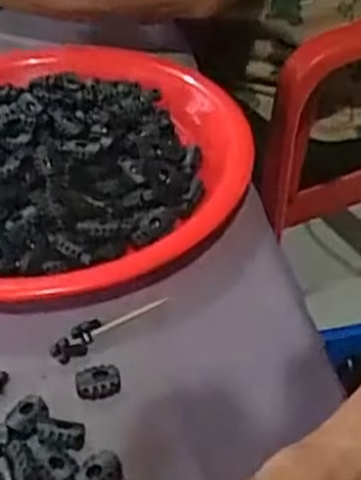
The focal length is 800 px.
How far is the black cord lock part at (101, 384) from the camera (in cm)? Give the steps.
Endpoints: (74, 382), (121, 382)
Real size ≈ 2.3 cm
Size in pixels = 121 - 74 = 47 px
Distance = focal length * real size / size in pixels = 800 * 2.3 / 47 = 39.1 cm
